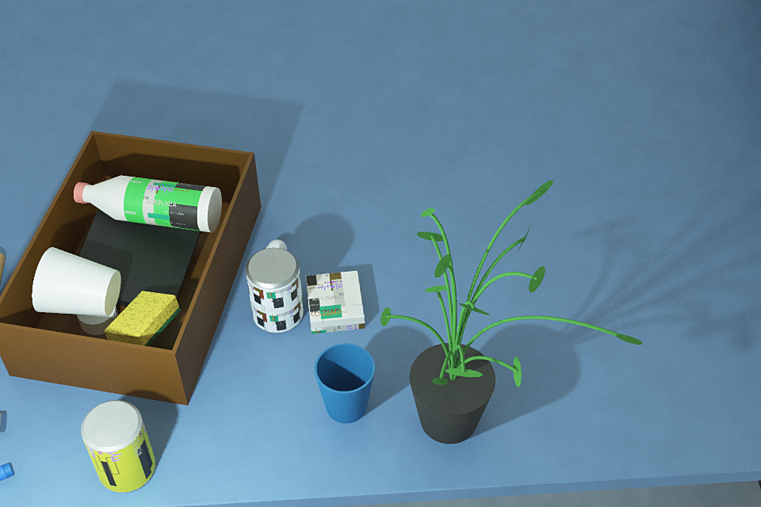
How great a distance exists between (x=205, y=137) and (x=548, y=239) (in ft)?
1.983

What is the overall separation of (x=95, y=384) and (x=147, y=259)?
20.4 cm

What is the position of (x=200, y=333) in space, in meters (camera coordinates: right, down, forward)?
(-0.247, 0.111, 1.450)

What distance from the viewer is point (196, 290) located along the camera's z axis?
141.6 centimetres

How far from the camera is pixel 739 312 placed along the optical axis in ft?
5.057

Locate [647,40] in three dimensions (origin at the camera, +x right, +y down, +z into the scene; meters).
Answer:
(0.497, -0.398, 1.961)

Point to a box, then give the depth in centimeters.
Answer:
(334, 302), 151.7 centimeters

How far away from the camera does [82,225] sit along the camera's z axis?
1.630 m

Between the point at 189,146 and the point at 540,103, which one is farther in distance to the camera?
the point at 540,103

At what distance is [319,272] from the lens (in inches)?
62.69

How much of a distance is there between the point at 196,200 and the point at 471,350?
1.462 feet

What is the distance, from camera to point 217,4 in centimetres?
203.6

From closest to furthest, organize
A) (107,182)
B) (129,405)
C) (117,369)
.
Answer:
(129,405) < (117,369) < (107,182)

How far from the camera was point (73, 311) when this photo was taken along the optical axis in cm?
143.2

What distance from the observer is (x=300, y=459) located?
1383 mm

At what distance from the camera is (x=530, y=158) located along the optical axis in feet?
5.754

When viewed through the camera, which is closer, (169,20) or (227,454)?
(227,454)

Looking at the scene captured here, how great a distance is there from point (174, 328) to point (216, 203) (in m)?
0.190
